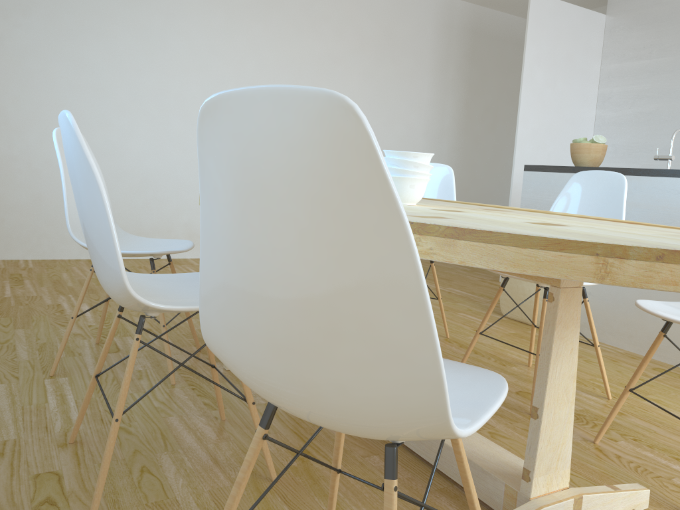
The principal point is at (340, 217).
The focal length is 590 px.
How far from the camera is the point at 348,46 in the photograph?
5516 millimetres

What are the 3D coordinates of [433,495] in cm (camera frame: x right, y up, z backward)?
(24, -71, -151)

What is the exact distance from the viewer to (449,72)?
242 inches

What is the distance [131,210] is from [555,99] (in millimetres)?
3657

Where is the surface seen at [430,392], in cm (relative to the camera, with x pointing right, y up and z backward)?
(11, -21, -70)

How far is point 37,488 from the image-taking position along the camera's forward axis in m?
1.40

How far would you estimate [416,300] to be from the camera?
677mm

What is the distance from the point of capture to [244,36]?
16.4 ft

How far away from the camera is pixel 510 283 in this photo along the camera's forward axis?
3582 millimetres

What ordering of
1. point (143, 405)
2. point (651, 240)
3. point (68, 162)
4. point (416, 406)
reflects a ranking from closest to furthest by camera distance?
point (416, 406)
point (651, 240)
point (68, 162)
point (143, 405)

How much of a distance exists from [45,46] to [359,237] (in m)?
4.37

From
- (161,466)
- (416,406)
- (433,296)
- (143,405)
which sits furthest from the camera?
(433,296)

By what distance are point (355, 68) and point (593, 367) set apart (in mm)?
3695

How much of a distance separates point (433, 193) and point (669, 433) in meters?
1.53

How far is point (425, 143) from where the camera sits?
6.08 m

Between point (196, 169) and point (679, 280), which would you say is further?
point (196, 169)

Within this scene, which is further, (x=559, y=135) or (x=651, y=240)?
(x=559, y=135)

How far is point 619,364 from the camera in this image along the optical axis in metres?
2.81

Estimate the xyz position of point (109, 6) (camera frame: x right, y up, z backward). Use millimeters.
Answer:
(-1742, 1597, -4450)

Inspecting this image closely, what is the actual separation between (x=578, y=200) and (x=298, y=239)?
209cm

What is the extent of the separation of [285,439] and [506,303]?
86.9 inches

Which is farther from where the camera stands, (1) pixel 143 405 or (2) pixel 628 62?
(2) pixel 628 62

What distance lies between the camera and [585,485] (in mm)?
1618
